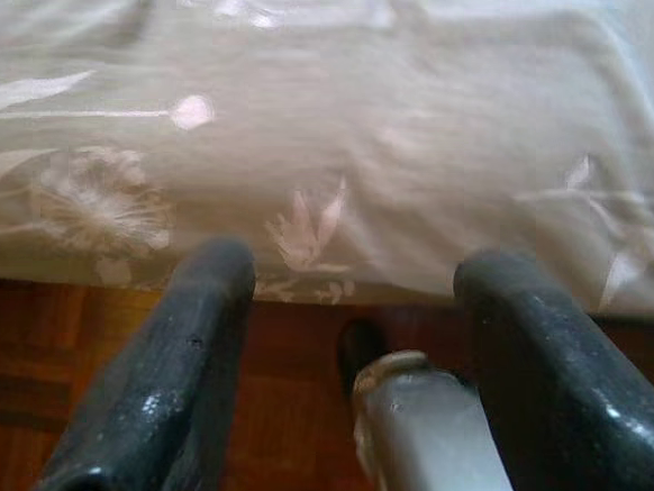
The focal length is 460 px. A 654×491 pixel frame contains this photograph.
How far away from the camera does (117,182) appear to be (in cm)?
25.8

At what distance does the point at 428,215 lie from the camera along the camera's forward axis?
254 mm

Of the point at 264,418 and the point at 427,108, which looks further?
the point at 264,418

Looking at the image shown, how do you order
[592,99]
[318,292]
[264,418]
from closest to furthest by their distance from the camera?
[592,99]
[318,292]
[264,418]

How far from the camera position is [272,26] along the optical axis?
25.2 cm

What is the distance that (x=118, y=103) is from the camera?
25.3 centimetres

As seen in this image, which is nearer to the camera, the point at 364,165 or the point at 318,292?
the point at 364,165

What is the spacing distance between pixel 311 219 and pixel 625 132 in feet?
0.58

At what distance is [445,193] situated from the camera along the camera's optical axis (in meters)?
0.25

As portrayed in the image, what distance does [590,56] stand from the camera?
24.4 cm

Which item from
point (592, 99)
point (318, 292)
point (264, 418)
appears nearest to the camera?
point (592, 99)

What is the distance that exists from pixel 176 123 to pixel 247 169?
0.157ft

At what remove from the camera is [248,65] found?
0.825 feet

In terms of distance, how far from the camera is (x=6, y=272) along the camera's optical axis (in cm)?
31.3

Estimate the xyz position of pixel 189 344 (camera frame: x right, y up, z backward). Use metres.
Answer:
(-0.019, -0.014, -0.062)

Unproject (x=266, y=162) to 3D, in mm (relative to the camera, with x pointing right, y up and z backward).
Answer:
(-34, 46, -252)

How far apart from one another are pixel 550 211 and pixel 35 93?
29.8 centimetres

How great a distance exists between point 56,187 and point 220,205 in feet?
0.32

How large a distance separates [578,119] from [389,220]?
0.12 meters

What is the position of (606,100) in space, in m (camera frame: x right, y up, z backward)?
(0.151, 0.079, -0.243)

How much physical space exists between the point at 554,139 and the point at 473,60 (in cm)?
6.2

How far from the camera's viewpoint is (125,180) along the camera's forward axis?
25.8 centimetres

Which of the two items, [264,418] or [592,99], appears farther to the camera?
[264,418]
